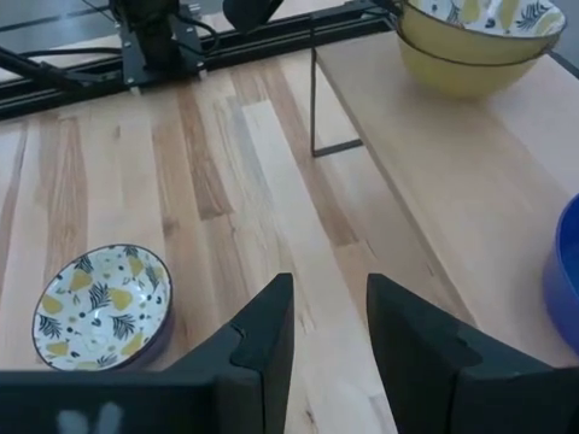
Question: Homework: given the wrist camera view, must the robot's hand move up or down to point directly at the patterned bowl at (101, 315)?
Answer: down

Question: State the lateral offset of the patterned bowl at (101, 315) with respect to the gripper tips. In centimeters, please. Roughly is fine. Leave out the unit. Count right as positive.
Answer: -20

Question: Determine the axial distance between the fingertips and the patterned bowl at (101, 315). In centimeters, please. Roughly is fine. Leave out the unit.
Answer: 23

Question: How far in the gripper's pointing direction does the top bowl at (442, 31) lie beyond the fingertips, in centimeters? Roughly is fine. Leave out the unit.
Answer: 20

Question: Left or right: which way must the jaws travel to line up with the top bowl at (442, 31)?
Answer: right

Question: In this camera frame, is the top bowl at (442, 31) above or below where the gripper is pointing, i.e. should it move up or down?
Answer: up

